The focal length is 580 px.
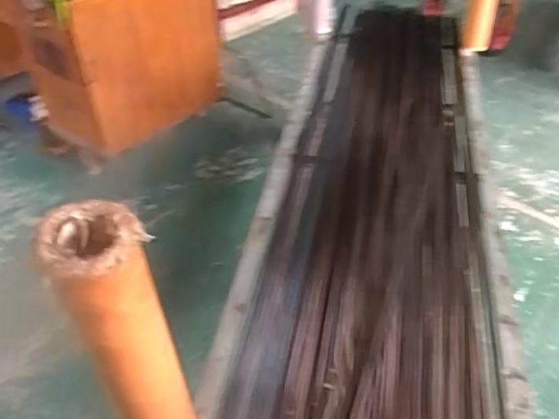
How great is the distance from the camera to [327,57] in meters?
2.385

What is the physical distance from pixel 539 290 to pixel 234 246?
1.092 meters

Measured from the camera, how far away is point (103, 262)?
57.9 centimetres

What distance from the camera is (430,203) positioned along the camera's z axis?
148.2 centimetres

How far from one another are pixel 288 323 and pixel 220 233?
99.5cm

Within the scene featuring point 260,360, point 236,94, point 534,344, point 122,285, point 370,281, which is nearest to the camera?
point 122,285

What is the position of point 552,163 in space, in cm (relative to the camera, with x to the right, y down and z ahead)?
(128.4, -22.0, 256.1)

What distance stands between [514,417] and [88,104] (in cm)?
177.3

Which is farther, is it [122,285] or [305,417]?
[305,417]

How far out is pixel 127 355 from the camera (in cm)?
66.7

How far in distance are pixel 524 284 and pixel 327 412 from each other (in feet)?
3.966

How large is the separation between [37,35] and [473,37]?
1.455 m

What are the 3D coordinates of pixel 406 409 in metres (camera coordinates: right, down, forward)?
(0.220, 0.347, 0.961)

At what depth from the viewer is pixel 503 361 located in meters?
1.056

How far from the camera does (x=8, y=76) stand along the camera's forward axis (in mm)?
2388

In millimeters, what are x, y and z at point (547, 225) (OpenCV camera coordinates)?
(1049, 60, 2121)

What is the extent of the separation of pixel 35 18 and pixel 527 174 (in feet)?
6.154

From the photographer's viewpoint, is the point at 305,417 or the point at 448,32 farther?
the point at 448,32

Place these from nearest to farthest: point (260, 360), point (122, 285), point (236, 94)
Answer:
point (122, 285)
point (260, 360)
point (236, 94)

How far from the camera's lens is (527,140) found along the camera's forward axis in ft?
8.585

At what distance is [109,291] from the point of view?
1.941 feet

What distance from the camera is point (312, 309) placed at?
3.819 ft

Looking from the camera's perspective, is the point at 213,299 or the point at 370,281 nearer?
the point at 370,281
